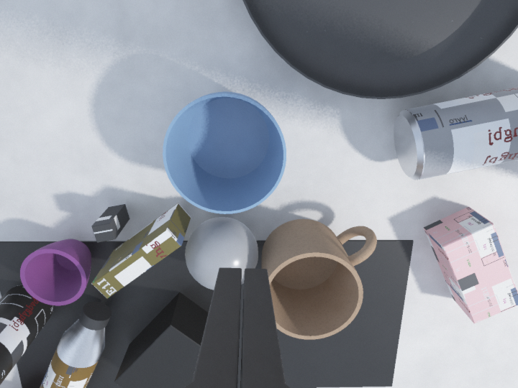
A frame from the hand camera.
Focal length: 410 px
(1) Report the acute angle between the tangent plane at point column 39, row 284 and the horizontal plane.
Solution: 79°
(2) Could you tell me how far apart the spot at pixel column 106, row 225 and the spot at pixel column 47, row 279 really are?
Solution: 107 millimetres
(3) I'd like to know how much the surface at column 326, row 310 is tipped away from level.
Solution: 89°
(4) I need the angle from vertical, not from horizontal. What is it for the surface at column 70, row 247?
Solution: 12°
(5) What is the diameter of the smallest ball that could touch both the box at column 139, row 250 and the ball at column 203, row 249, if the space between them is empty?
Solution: 6 millimetres
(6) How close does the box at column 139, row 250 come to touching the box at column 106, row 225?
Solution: 16 millimetres
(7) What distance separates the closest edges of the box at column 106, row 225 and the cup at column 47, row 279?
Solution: 30 millimetres
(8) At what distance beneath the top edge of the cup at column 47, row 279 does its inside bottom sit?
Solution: 44 millimetres
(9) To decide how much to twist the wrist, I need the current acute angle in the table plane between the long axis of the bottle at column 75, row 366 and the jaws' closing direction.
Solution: 66°
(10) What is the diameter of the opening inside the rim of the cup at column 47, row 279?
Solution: 54 millimetres
